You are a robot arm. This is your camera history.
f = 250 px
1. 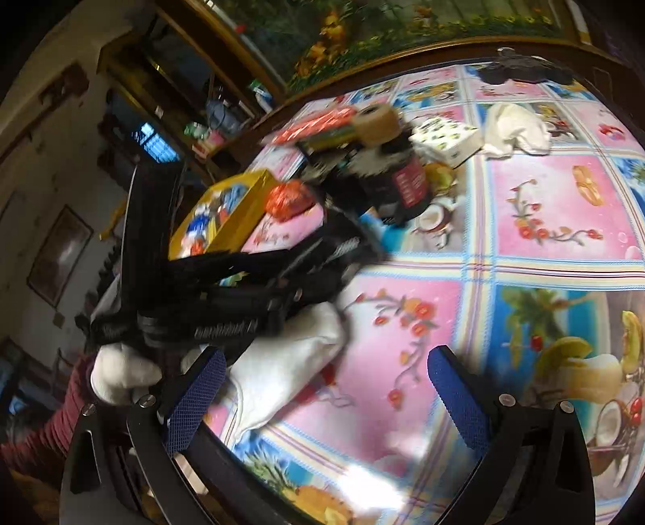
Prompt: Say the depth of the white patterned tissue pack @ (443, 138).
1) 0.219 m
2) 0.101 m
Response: 1

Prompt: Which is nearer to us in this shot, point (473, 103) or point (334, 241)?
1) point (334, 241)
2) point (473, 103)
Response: 1

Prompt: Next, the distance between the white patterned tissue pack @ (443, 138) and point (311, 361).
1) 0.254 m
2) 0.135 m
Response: 1

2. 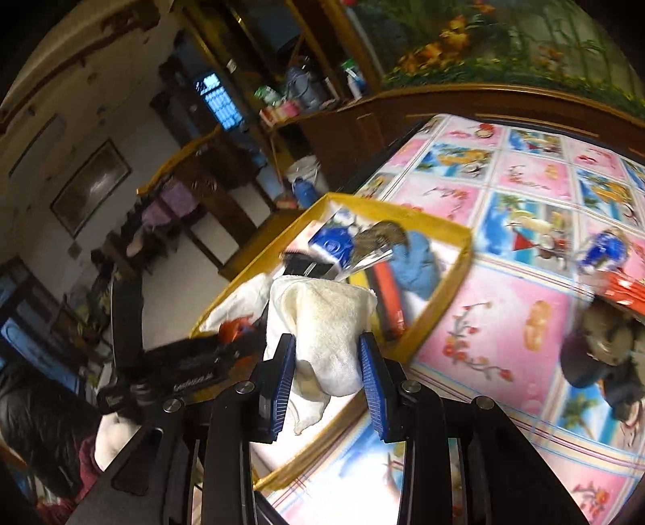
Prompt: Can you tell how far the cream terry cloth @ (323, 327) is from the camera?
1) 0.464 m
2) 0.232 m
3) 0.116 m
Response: 3

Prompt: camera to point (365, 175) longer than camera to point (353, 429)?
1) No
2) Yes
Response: 2

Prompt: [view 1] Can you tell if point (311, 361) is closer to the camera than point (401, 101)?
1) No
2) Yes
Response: 2

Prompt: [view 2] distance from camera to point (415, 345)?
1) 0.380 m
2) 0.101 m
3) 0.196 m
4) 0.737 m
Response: 3

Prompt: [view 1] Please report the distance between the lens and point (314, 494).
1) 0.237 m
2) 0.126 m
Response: 2

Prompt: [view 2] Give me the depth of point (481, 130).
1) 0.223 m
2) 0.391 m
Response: 2

